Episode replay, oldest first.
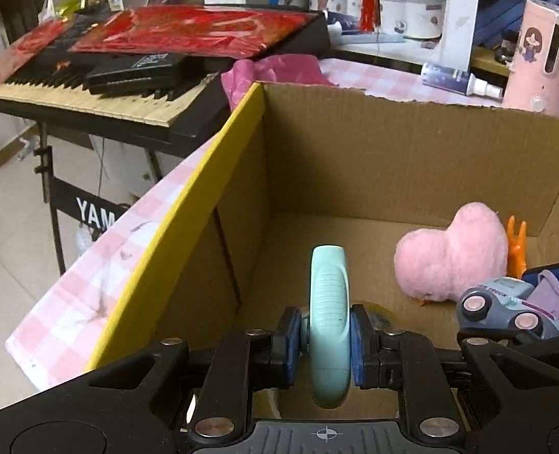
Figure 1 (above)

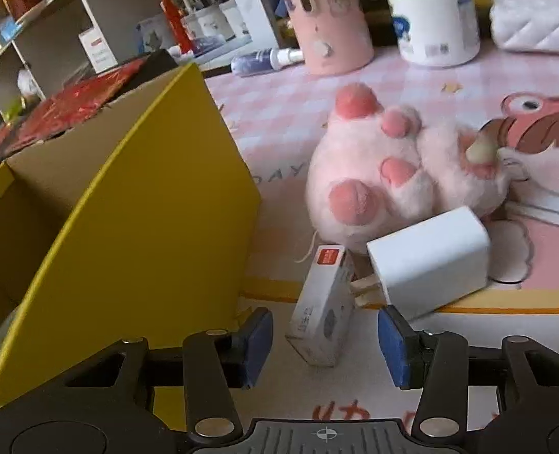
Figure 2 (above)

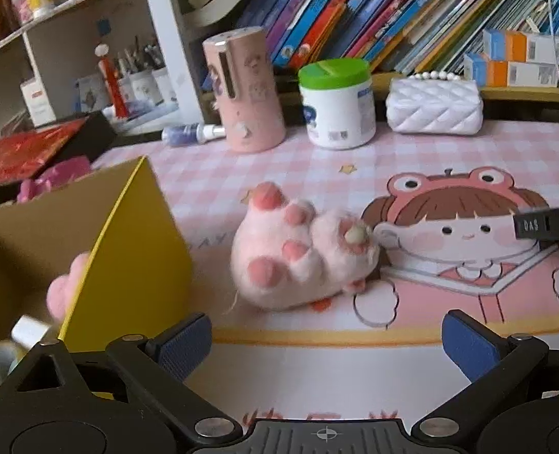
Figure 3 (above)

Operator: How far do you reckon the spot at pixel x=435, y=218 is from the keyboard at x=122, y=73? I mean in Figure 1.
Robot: My estimate is 452 mm.
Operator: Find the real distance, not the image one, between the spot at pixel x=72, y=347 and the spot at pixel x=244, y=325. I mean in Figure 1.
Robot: Roughly 134 mm in a straight line.
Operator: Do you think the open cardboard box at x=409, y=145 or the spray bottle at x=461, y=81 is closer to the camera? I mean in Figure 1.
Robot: The open cardboard box is closest.
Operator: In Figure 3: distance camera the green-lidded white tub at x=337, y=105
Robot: Roughly 437 mm from the viewpoint.
